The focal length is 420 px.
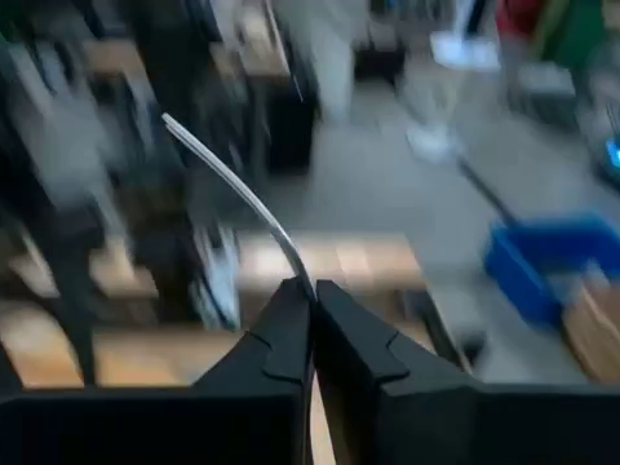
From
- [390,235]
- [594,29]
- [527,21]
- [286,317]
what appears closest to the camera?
[286,317]

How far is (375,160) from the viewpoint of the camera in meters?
2.888

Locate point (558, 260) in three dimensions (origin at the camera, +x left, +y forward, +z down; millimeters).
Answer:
(-1178, 2110, 132)

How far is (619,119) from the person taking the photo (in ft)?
10.901

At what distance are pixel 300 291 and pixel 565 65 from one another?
4.831 m

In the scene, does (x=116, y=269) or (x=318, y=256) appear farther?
(x=318, y=256)

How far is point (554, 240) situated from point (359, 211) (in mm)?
963

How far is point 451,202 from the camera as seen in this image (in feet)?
8.390

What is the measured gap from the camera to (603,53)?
3.654 meters

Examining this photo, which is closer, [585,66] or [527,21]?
[585,66]

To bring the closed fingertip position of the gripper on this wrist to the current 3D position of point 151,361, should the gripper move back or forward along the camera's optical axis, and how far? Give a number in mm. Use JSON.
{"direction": "forward", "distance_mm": 427}

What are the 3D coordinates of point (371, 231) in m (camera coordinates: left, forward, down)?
(-0.313, 2.241, -0.004)

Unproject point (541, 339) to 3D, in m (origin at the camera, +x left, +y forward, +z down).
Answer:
(-0.925, 1.770, 0.429)

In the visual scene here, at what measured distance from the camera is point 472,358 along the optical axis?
600 mm

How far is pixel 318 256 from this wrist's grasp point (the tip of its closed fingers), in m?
0.631

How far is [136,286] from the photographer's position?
2.029 ft

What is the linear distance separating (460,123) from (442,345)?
10.459 ft

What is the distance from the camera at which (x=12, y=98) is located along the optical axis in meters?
0.152

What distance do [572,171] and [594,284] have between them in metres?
1.663

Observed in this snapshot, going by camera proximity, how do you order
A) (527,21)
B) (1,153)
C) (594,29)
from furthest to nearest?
1. (527,21)
2. (594,29)
3. (1,153)

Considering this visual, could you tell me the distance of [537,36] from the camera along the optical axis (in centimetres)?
428.5

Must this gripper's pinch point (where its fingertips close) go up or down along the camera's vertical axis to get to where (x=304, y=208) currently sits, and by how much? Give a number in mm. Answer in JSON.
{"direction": "up", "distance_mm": 152}

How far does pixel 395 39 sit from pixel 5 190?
4.104 metres

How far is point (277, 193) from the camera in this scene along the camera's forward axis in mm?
2459

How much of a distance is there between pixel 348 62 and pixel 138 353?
4.346m

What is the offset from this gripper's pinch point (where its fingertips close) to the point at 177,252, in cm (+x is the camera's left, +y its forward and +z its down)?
(16.3, 39.1, 0.6)

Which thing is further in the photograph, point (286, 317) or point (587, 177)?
point (587, 177)
